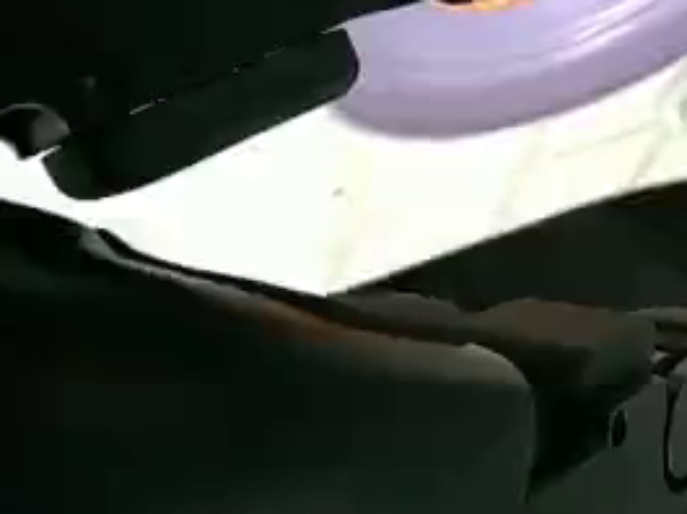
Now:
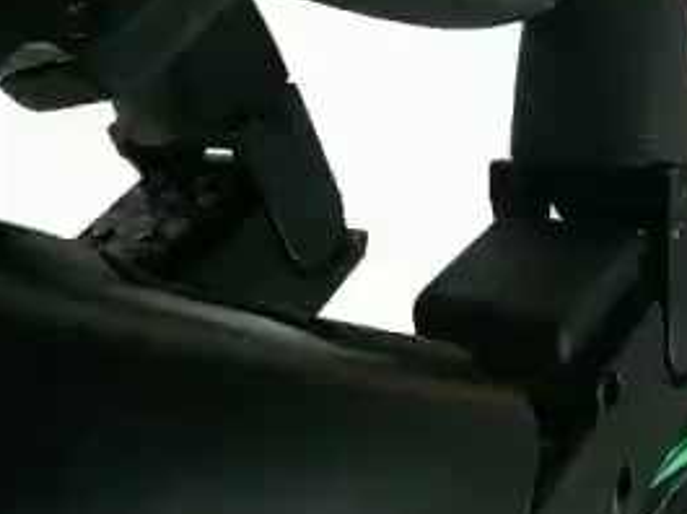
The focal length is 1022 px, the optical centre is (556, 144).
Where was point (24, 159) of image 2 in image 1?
out of view
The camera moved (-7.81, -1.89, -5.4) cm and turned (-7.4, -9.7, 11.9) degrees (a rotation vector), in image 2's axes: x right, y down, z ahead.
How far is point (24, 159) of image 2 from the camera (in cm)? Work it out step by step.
In image 1: out of view, so can't triangulate
Depth by eye ≈ 21.2 cm
